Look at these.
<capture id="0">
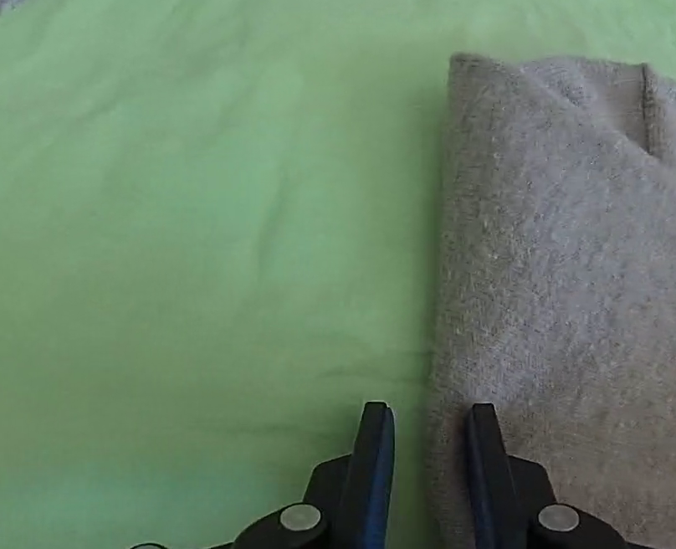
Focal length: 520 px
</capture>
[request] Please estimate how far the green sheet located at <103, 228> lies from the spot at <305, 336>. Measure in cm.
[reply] 7.1cm.
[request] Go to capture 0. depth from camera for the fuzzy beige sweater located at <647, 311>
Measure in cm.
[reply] 12.6cm.
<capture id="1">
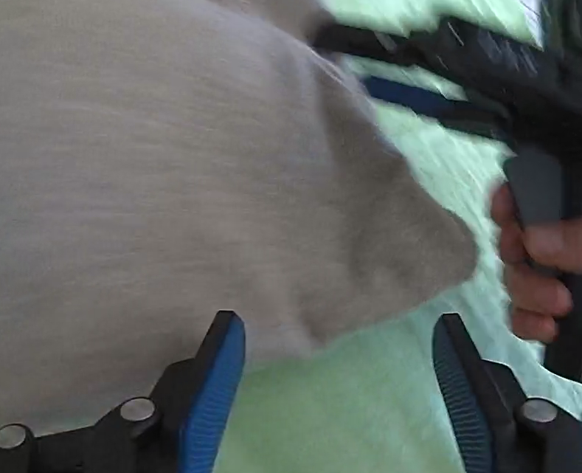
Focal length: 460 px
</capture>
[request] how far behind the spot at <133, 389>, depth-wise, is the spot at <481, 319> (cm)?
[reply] 9.7cm.
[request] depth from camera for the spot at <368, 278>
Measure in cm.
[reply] 19.9cm.
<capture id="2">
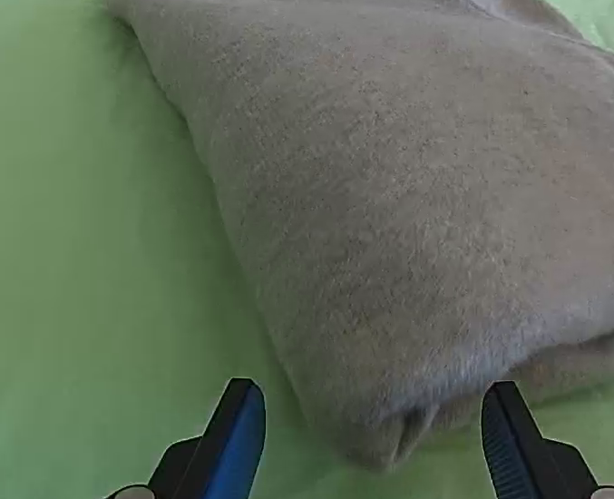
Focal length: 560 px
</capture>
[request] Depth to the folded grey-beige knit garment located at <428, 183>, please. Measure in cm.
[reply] 16.4cm.
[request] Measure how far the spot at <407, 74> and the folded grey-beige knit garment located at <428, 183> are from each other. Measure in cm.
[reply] 5.3cm.
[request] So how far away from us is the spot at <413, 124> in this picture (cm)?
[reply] 17.8cm.
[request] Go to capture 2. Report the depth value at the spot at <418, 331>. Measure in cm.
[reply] 14.0cm.
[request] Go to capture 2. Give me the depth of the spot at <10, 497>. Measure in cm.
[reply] 13.4cm.
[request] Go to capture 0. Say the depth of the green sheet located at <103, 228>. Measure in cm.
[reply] 14.4cm.
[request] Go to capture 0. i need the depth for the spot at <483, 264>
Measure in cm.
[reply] 12.8cm.
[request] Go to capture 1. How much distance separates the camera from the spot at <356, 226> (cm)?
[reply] 20.4cm.
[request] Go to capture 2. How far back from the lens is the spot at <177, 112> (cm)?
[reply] 25.0cm.
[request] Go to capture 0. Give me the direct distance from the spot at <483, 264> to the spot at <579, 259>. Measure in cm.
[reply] 2.8cm.
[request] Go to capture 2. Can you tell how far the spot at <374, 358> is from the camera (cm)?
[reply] 14.0cm.
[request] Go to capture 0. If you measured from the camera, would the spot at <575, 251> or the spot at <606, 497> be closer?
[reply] The spot at <606, 497>.
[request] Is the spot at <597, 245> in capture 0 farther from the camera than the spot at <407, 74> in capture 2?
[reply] No.
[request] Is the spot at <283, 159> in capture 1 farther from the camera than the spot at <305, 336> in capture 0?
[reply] Yes.
